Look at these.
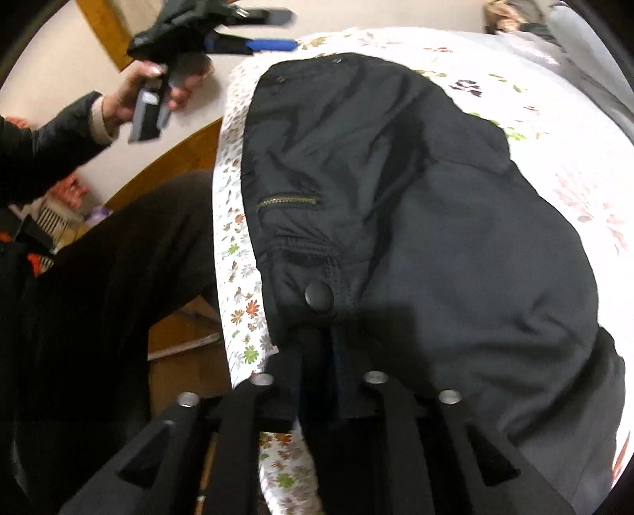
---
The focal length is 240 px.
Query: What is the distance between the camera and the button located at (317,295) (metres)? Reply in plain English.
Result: The estimated depth of the button located at (317,295) from the camera is 0.133 m.
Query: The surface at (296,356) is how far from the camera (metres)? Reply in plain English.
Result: The depth of the surface at (296,356) is 0.098 m.
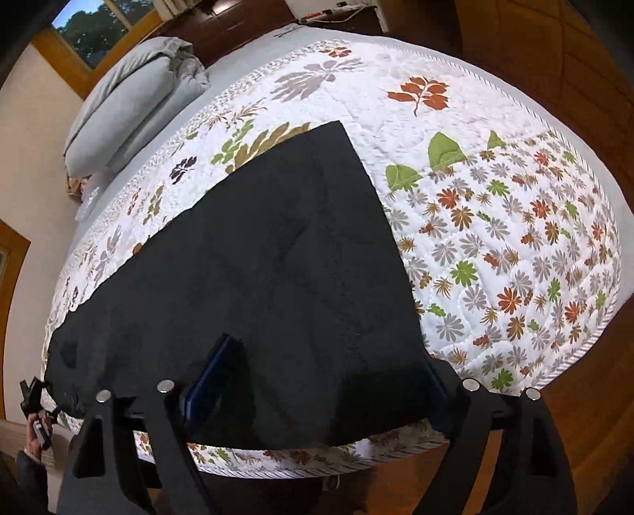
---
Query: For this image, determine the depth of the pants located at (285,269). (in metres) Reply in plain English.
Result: The camera is separated from the pants located at (285,269) by 0.148 m.
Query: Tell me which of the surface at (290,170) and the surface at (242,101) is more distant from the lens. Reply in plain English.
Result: Looking at the surface at (290,170) and the surface at (242,101), the one further back is the surface at (242,101).
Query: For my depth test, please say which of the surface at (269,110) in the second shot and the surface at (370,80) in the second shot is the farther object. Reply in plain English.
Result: Of the surface at (269,110) in the second shot and the surface at (370,80) in the second shot, the one farther from the camera is the surface at (269,110) in the second shot.
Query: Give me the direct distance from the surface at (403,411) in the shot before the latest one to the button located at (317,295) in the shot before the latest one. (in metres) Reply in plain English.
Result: The actual distance between the surface at (403,411) in the shot before the latest one and the button located at (317,295) in the shot before the latest one is close to 0.081 m.
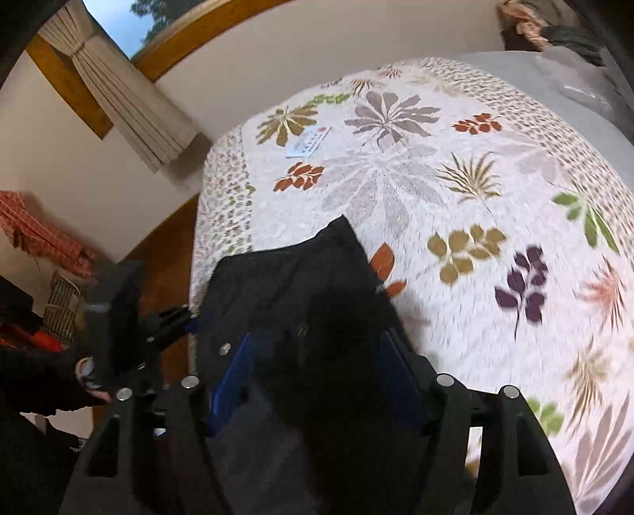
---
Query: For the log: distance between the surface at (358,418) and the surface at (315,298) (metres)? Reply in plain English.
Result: The segment joining the surface at (358,418) and the surface at (315,298) has a length of 0.116 m.
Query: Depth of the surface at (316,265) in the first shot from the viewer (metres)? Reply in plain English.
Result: The distance between the lens and the surface at (316,265) in the first shot is 0.140 m.
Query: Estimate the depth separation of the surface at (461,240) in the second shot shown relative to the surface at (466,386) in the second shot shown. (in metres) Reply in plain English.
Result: Relative to the camera, the surface at (461,240) in the second shot shown is deeper than the surface at (466,386) in the second shot shown by 0.052 m.
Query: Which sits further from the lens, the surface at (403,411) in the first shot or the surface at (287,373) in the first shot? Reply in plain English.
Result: Comparing the surface at (287,373) in the first shot with the surface at (403,411) in the first shot, the object at greater depth is the surface at (287,373) in the first shot.
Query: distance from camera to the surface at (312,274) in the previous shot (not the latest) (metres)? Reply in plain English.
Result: From where the picture was taken, the surface at (312,274) in the previous shot (not the latest) is about 0.140 m away.
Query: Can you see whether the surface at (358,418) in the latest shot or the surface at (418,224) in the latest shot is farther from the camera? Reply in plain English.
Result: Between the surface at (358,418) in the latest shot and the surface at (418,224) in the latest shot, the greater distance from the camera belongs to the surface at (418,224) in the latest shot.
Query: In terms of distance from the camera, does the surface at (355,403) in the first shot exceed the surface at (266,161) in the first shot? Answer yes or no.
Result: No.
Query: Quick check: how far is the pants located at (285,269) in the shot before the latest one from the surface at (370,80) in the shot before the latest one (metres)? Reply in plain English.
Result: The real-world distance between the pants located at (285,269) in the shot before the latest one and the surface at (370,80) in the shot before the latest one is approximately 0.252 m.
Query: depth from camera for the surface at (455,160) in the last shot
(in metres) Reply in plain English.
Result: The image puts the surface at (455,160) in the last shot at a depth of 0.249 m.
